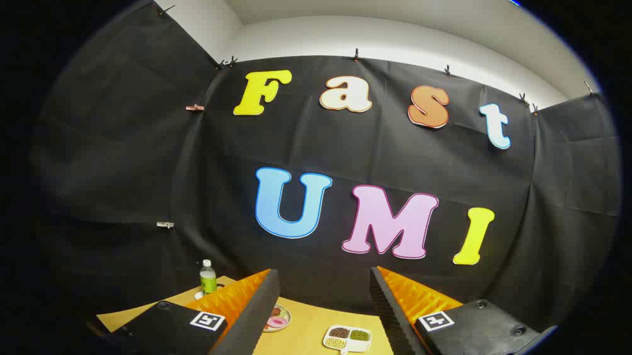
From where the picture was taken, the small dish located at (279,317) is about 23.1 in away.
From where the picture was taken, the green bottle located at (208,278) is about 23.4 in away.
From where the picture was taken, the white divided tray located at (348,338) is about 19.0 in away.
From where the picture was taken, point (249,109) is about 38.0 in away.
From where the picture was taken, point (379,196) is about 30.8 in away.
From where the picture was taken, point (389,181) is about 30.9 in away.
